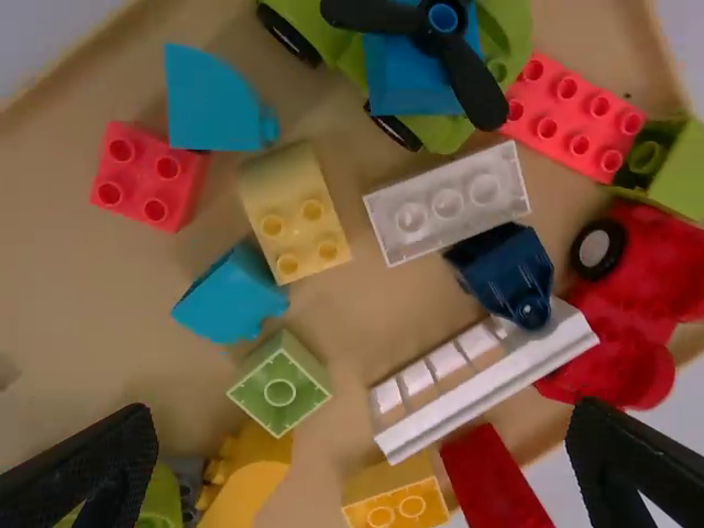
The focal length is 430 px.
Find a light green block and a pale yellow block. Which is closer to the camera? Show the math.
Light green block: pixel (281, 384), depth ~ 18.9 cm
Pale yellow block: pixel (294, 209), depth ~ 16.8 cm
Comparison: 16.8 < 18.9
Answer: pale yellow block
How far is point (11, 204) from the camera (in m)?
0.18
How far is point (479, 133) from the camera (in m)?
0.18
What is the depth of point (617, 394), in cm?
20.3
